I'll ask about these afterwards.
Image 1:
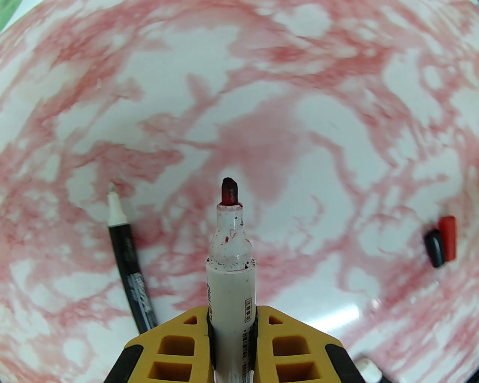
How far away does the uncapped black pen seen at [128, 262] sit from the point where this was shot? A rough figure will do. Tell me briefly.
I'd estimate 14 cm.

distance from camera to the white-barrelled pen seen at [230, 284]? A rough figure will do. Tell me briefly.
Looks like 7 cm.

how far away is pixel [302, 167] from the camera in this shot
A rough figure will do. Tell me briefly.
The camera is 16 cm from pixel [302, 167].

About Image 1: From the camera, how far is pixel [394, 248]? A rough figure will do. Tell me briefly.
It's roughly 15 cm from the lens.

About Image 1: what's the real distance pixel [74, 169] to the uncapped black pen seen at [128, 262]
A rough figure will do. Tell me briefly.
Approximately 8 cm.

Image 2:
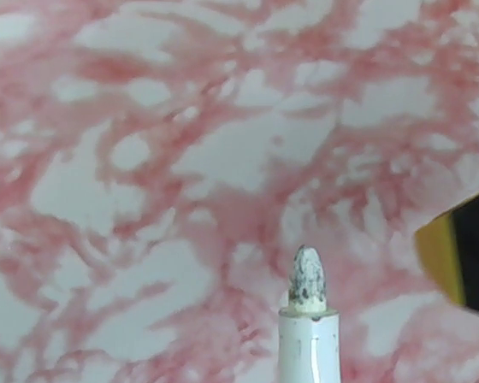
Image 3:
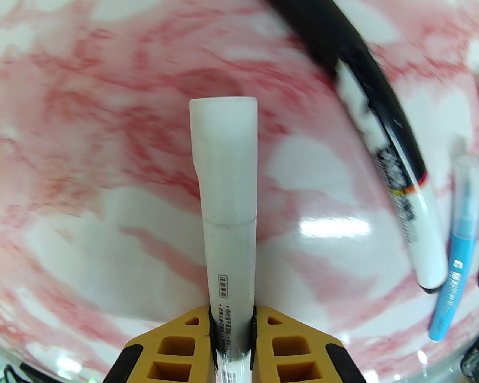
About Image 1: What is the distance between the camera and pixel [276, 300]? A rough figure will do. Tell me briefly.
Around 15 cm.

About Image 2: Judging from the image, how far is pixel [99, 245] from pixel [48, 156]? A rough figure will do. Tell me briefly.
I get 8 cm.

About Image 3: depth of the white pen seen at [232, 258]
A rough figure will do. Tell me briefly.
The camera is 7 cm from the white pen seen at [232, 258].

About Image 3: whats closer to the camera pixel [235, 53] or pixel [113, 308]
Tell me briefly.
Pixel [235, 53] is closer.

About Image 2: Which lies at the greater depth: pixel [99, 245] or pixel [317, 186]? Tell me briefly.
Pixel [317, 186], it's more distant.

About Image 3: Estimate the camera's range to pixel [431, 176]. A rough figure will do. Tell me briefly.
7 cm.

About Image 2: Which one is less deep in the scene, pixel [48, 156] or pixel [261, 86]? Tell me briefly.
Pixel [48, 156] sits closer.

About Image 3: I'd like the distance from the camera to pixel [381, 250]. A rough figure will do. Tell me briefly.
I'd say 8 cm.

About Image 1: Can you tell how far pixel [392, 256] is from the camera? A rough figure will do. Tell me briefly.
The depth is 15 cm.

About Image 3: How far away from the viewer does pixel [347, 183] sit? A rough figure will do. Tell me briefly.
It's about 7 cm away.

